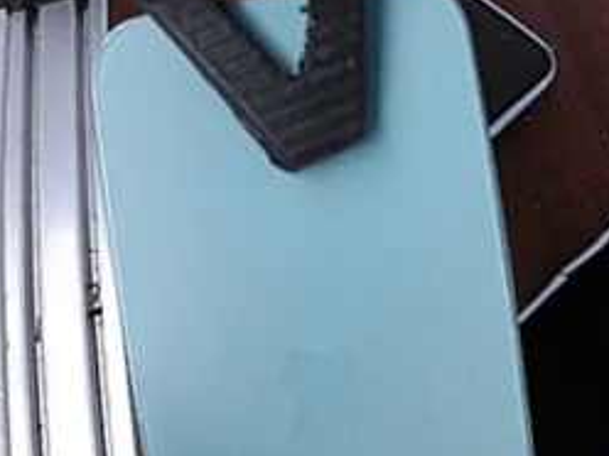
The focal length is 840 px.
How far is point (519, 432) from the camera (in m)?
0.139
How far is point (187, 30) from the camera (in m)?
0.142
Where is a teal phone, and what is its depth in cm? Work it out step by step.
Location: (322, 342)
Endpoints: (136, 397), (517, 337)
Size in the image = √((517 − 136)² + (397 − 337)²) = 386 px
Actual size ≈ 6.8 cm
Distance = focal length × actual size ÷ size in the image = 840 × 6.8 ÷ 386 = 14.8 cm
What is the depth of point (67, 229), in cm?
38.5
